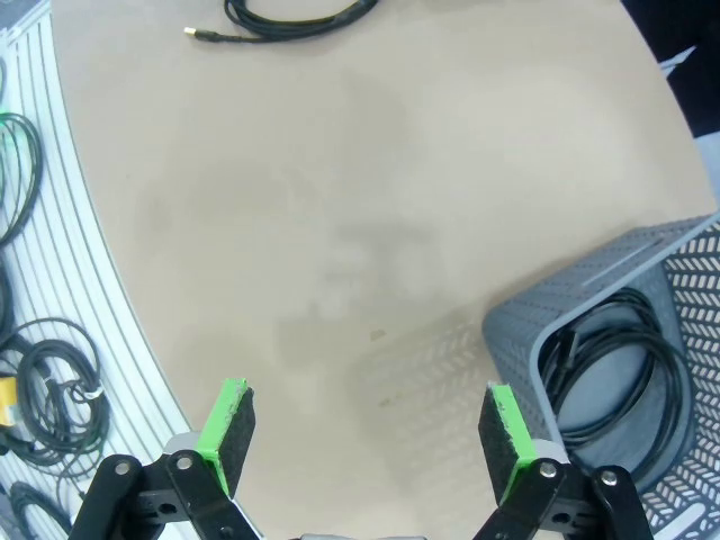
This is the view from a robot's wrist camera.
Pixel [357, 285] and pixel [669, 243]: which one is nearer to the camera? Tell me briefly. Pixel [669, 243] sits closer.
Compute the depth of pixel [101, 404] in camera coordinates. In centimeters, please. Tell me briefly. I'd estimate 46.8 centimeters.
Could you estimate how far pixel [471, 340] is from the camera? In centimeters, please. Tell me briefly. Close to 33.3 centimeters.
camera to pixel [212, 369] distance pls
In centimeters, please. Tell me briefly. It's about 33.5 centimeters away.
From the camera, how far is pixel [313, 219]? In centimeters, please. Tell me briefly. The camera is 32.7 centimeters from pixel [313, 219].
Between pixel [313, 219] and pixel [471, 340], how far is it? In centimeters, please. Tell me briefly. My estimate is 16.5 centimeters.
